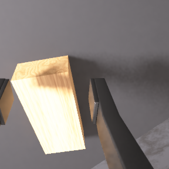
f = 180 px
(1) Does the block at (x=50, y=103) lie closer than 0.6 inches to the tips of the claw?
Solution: no
